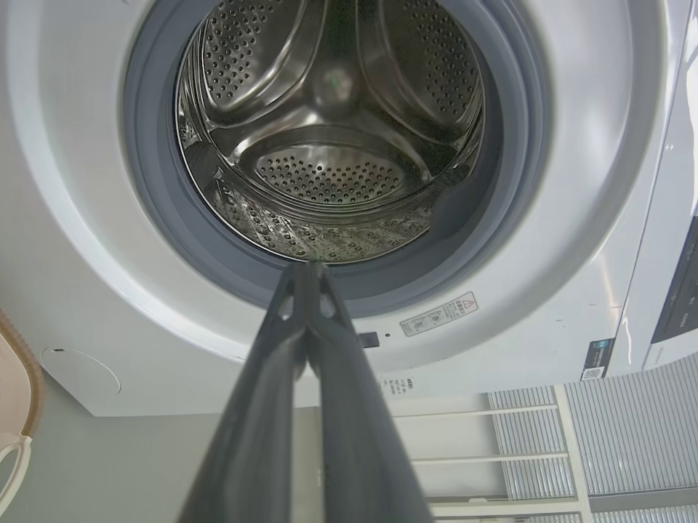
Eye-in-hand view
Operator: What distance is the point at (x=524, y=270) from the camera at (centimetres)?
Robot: 35.7 cm
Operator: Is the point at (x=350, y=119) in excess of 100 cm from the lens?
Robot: no
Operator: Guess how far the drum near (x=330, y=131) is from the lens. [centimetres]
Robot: 65.2 cm
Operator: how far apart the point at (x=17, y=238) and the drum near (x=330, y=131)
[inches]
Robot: 19.5 in
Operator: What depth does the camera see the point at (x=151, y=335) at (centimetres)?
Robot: 39.9 cm
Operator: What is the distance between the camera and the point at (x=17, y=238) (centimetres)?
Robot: 32.2 cm
